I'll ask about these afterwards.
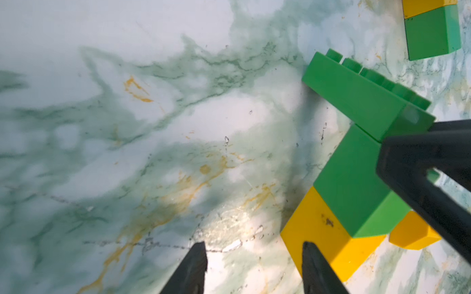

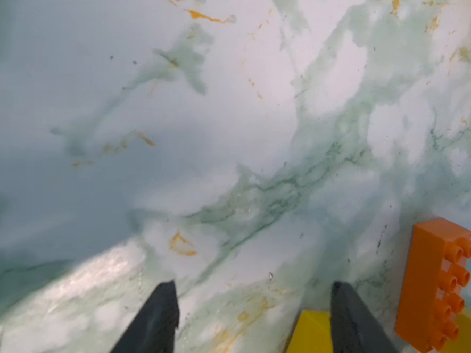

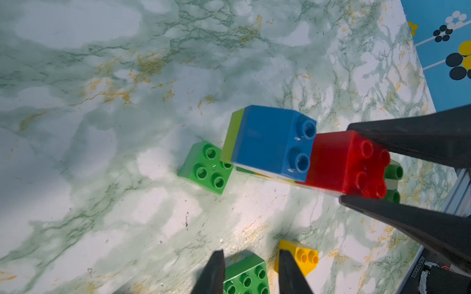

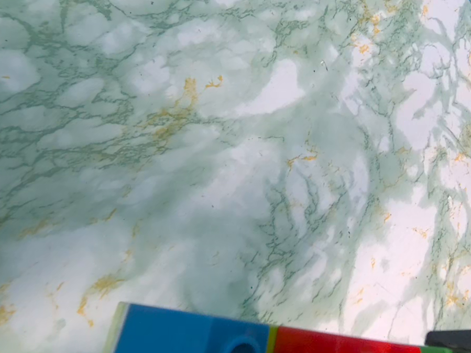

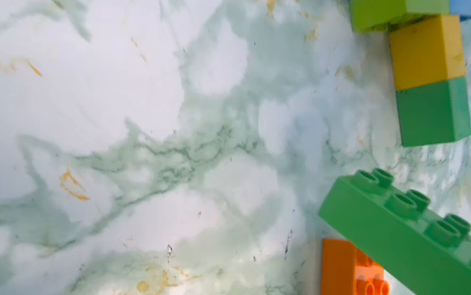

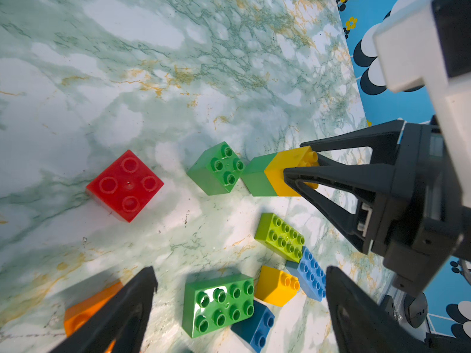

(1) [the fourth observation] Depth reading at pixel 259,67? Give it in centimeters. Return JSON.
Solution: {"answer_cm": 25.9}
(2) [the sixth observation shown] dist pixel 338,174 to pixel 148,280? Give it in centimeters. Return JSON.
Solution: {"answer_cm": 12.4}
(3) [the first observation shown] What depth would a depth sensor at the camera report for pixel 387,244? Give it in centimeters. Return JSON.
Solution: {"answer_cm": 20.8}
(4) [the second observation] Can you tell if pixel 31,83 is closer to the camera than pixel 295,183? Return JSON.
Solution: {"answer": true}
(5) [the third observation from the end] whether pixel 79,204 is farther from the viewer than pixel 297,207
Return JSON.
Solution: {"answer": false}
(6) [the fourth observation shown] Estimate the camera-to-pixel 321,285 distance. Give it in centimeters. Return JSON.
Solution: {"answer_cm": 23.3}
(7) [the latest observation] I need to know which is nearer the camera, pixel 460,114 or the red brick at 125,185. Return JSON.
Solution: {"answer": "pixel 460,114"}
